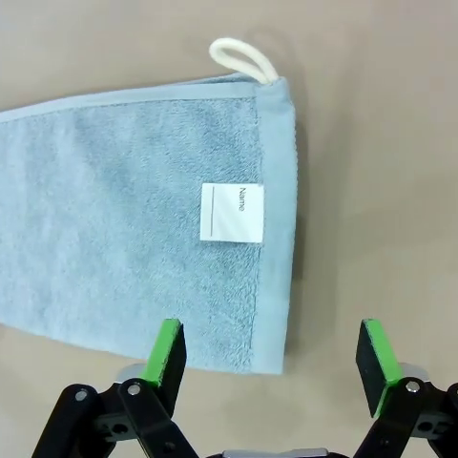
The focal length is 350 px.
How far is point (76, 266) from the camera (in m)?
0.212
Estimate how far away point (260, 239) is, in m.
0.187
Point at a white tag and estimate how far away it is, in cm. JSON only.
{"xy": [233, 211], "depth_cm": 18.7}
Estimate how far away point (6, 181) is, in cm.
20.8
